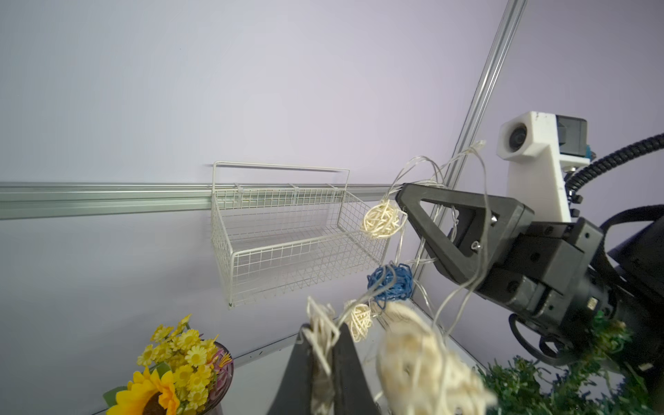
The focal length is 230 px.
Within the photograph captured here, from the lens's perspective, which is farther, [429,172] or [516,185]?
[429,172]

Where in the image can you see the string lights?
(391, 285)

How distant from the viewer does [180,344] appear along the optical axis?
273 mm

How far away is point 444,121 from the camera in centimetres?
63.5

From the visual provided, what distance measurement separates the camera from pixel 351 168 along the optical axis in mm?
519

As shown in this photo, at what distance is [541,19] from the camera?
55.5 cm

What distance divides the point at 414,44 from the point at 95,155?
56.8cm

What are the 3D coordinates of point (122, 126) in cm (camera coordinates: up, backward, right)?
(9.3, -29.3, -25.7)

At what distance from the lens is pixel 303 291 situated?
0.60 meters

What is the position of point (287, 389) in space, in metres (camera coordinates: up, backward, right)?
(-0.047, -0.063, -0.011)

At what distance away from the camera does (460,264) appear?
0.531ft

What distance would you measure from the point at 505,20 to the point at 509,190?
65.1 cm

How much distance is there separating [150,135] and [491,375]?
439mm

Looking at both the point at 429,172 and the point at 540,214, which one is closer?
the point at 540,214

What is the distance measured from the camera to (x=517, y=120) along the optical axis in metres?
0.19

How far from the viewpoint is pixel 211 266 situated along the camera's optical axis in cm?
43.8

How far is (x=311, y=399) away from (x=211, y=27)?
0.38 m
